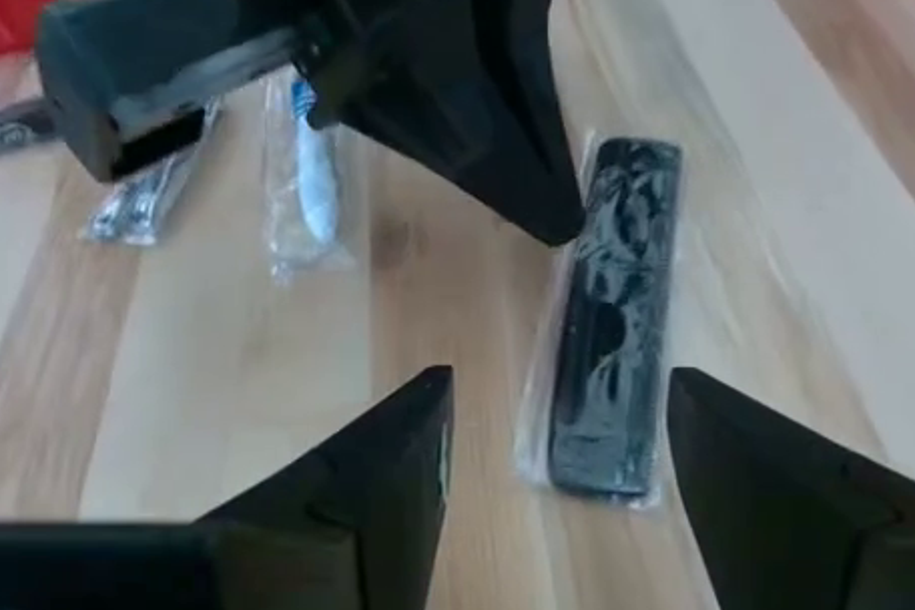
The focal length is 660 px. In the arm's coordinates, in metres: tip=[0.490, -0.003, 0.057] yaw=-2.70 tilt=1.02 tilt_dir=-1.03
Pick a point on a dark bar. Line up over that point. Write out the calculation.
Dark bar: at (606, 320)
Spot straight below the gripper: (586, 517)
Gap right in the image ≈ 0.010 m
Gap up in the image ≈ 0.054 m
Image right, in the arm's axes = (cos(yaw), sin(yaw)) = (cos(-2.70), sin(-2.70)) = (-0.904, -0.427)
Image up, in the arm's axes = (-sin(yaw), cos(yaw)) = (0.427, -0.904)
Move = gap right × image right + gap up × image up = 0.010 × (-0.904, -0.427) + 0.054 × (0.427, -0.904) = (0.014, -0.053) m
Target = tip + move = (0.490, -0.003) + (0.014, -0.053) = (0.504, -0.056) m
Distance to move = √(0.014² + (-0.053)²) = 0.055 m
Already lined up (within 0.02 m)? 0.055 ≥ 0.02, so no
